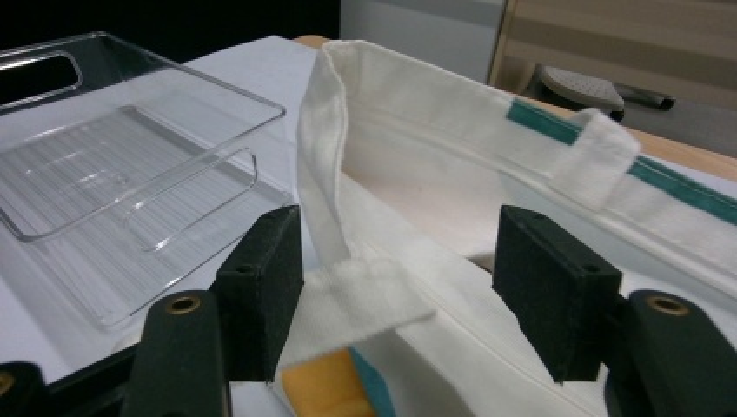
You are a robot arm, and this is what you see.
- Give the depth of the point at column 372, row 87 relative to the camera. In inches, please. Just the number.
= 7.2
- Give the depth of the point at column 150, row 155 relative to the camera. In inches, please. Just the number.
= 13.3
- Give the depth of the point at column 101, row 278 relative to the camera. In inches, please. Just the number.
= 9.3
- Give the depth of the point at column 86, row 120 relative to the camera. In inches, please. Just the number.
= 15.1
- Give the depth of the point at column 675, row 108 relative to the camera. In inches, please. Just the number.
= 69.4
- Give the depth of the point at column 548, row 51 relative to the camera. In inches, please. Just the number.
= 51.3
